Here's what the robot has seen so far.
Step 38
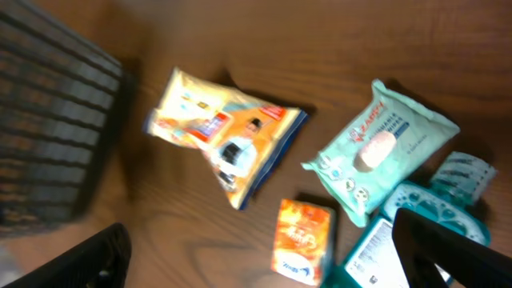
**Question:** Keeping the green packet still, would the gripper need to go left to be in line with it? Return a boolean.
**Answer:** false

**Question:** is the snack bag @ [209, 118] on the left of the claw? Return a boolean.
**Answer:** true

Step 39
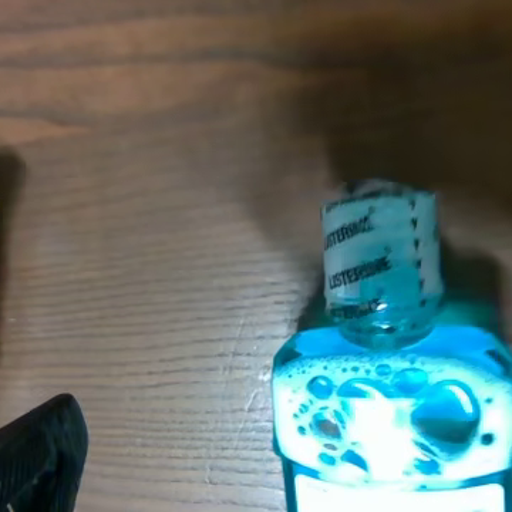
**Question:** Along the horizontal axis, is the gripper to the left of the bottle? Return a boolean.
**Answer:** true

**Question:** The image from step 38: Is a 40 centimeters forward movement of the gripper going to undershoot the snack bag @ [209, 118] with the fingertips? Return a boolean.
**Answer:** false

